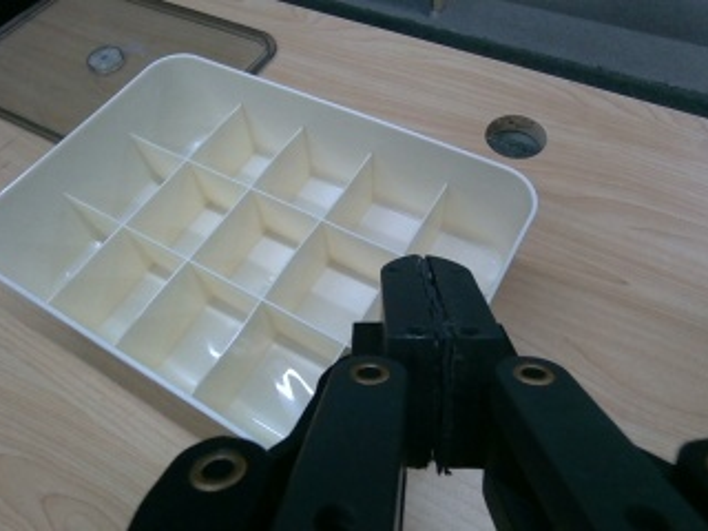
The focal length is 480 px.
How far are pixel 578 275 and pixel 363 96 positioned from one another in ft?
0.796

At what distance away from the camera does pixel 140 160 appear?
1.238 ft

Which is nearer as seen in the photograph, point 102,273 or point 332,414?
point 332,414

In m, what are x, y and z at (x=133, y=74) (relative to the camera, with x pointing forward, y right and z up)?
(0.479, -0.215, 0.187)

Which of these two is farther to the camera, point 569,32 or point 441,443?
point 569,32

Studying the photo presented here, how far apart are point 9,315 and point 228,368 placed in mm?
187

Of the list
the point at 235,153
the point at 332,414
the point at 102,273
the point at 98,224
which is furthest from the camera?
the point at 235,153

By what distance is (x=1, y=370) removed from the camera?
328mm

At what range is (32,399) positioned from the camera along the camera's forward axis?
0.315 meters

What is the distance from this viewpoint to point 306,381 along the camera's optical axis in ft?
0.977

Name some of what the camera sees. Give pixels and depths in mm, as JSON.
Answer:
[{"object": "tray", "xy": [45, 237], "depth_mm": 337}, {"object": "lid", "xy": [107, 56], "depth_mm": 495}]

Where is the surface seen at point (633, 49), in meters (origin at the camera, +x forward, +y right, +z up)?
(1.365, 0.825, 0.637)

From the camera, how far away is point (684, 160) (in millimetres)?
357

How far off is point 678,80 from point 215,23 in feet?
4.365

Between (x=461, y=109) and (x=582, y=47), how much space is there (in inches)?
49.61

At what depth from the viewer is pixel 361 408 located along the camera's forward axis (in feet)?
0.209

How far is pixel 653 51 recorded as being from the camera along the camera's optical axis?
1352mm

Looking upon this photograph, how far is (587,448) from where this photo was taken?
55 millimetres
